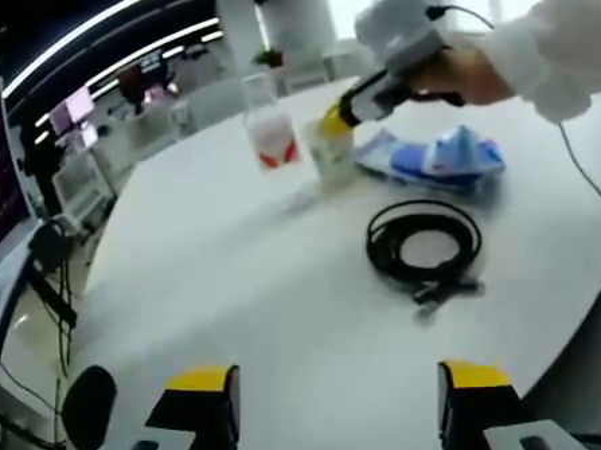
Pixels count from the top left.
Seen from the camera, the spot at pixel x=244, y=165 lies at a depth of 57 cm.
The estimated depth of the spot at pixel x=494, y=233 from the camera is 24 cm.
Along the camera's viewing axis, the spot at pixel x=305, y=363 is 20 cm out.
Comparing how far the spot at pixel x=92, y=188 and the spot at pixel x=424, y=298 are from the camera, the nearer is the spot at pixel x=424, y=298.
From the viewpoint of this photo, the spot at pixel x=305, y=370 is 19 cm away.
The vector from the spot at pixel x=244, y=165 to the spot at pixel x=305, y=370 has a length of 45 cm.
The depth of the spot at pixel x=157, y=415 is 7 cm.
